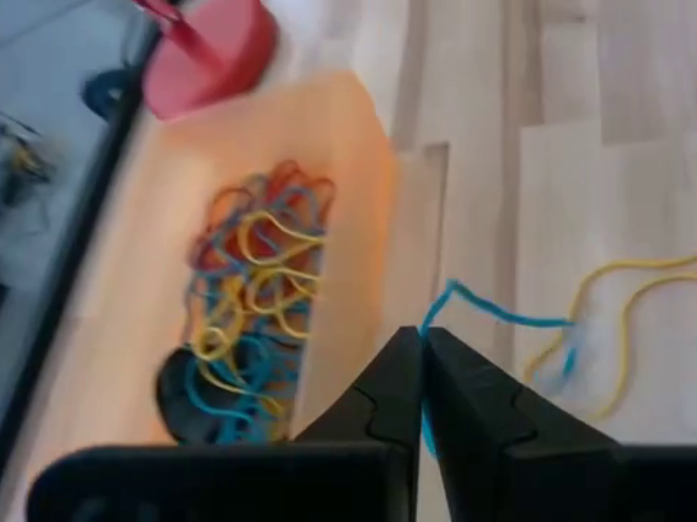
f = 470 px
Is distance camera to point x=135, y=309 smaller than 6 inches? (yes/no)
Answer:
No.
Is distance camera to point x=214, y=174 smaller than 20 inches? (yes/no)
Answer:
Yes.
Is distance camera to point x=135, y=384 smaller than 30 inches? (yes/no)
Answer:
Yes.
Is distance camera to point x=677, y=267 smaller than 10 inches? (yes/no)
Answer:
Yes.
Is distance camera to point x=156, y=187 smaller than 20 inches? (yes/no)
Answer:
Yes.
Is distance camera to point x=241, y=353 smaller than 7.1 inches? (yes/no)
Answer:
No.
